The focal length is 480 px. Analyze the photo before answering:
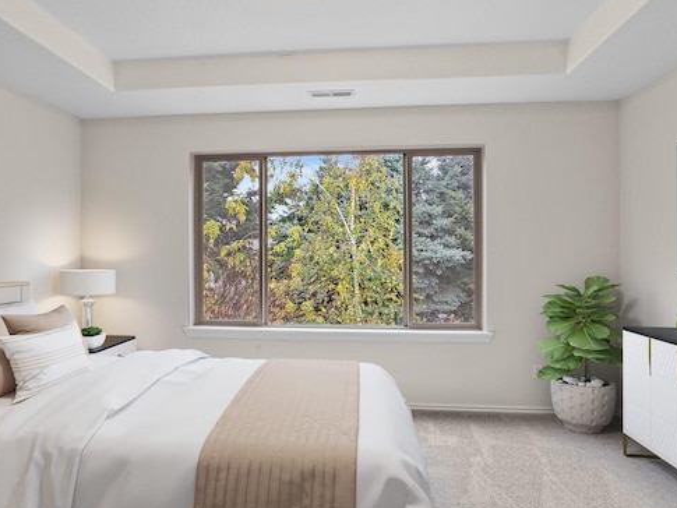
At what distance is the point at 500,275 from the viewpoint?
13.1 ft

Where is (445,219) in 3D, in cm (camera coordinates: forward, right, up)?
(416, 91, 29)

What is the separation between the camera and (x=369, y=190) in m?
4.19

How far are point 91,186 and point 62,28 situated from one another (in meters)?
1.59

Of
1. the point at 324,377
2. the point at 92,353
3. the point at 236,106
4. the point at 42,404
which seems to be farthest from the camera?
the point at 236,106

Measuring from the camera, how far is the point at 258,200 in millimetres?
4232

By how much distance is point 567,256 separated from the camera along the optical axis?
3.97 m

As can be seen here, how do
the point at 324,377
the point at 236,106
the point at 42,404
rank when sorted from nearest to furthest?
the point at 42,404, the point at 324,377, the point at 236,106

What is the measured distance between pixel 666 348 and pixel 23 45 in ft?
13.2

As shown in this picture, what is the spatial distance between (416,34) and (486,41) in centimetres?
50

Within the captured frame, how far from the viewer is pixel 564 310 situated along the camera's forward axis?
366cm

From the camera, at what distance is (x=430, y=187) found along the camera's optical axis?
4167 mm

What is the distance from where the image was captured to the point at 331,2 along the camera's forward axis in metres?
2.70

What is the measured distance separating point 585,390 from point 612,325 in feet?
2.43

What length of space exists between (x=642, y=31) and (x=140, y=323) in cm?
411

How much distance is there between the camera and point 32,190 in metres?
3.48

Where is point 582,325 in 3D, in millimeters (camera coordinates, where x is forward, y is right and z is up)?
(3556, 1744, -517)

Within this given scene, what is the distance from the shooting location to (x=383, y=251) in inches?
164

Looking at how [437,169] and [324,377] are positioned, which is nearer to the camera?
[324,377]

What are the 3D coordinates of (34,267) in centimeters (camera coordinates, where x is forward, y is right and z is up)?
(349, -233, -10)

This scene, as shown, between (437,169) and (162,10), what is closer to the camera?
(162,10)

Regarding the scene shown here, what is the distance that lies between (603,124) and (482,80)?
125 centimetres

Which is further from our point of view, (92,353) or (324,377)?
(92,353)
